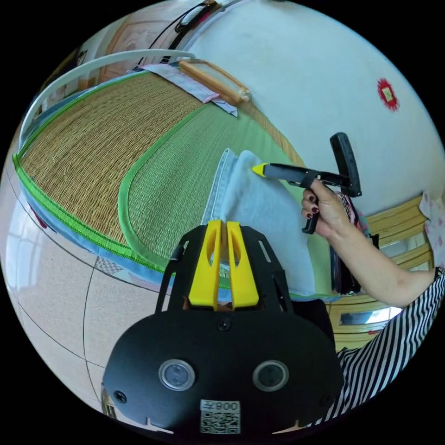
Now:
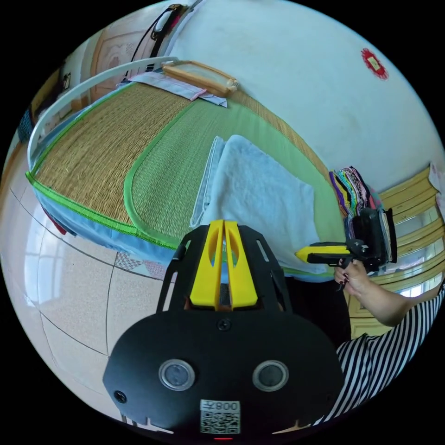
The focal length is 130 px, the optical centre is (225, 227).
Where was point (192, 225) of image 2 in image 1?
hidden
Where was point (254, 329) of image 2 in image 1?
on the gripper
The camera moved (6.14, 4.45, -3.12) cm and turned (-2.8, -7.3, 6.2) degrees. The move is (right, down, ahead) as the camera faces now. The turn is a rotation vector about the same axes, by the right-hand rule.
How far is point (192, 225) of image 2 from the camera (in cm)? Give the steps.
Same point in image 1: hidden, so can't triangulate
Depth ≈ 30.8 cm
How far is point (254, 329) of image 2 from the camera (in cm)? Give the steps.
Same point in image 1: it moves with the camera, so can't triangulate
Depth ≈ 4.5 cm
